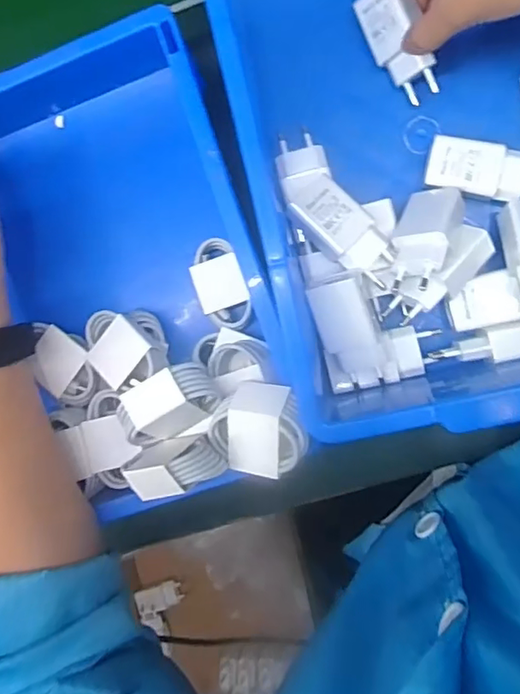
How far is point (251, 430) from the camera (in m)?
0.33
